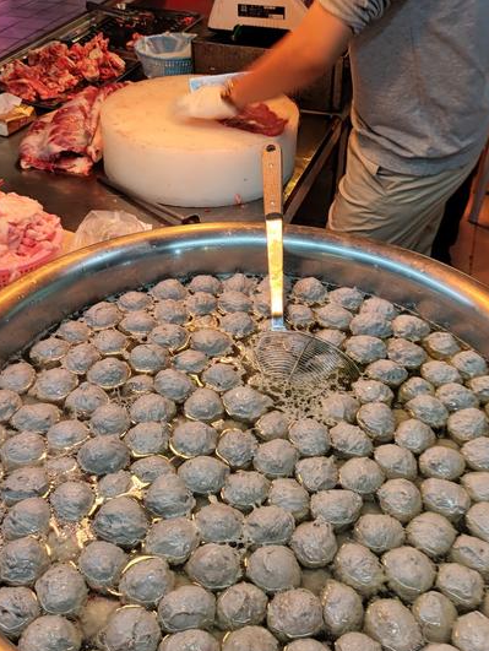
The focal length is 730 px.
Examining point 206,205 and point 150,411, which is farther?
point 206,205

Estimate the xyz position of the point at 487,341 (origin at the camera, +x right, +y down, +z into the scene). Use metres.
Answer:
(0.45, 0.03, 1.36)

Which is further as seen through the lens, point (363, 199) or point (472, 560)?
point (363, 199)

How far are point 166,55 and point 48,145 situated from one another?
2.31ft

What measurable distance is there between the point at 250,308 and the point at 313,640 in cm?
69

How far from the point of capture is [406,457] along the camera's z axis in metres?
1.19

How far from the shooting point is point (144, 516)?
3.56 feet

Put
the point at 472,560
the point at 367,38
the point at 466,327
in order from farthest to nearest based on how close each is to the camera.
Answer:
the point at 367,38, the point at 466,327, the point at 472,560

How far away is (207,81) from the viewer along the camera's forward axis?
235 cm

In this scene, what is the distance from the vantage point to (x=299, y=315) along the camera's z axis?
1.47 meters

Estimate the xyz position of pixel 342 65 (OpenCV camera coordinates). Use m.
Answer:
(0.38, -1.01, 2.76)

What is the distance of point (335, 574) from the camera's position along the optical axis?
1.05 m

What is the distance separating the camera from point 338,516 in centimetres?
109

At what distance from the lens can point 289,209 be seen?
2.32 m

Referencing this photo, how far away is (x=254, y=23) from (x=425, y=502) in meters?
2.18

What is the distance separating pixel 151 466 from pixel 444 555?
45cm

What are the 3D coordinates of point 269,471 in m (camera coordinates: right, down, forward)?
(0.04, 0.23, 1.16)

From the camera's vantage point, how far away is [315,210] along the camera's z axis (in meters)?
3.05

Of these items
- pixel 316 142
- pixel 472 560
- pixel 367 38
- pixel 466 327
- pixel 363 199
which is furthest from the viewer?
pixel 316 142

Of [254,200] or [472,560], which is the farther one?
[254,200]

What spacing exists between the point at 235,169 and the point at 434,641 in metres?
1.58

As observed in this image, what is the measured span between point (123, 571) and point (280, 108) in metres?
1.80

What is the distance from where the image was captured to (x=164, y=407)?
1252 mm
